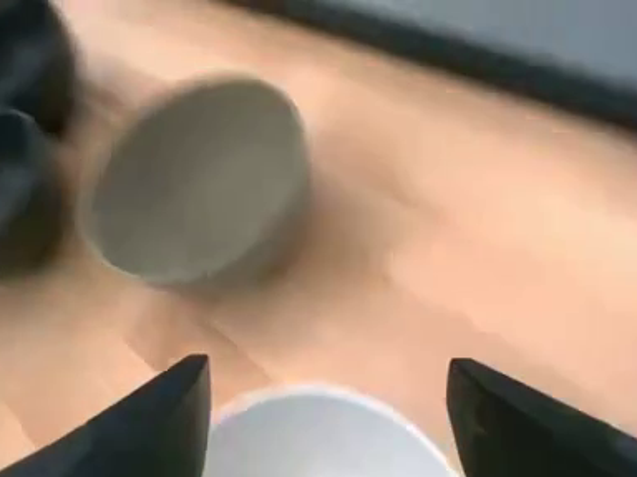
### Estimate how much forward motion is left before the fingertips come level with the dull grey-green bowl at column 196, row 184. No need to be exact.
300 mm more.

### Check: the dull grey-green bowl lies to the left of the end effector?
yes

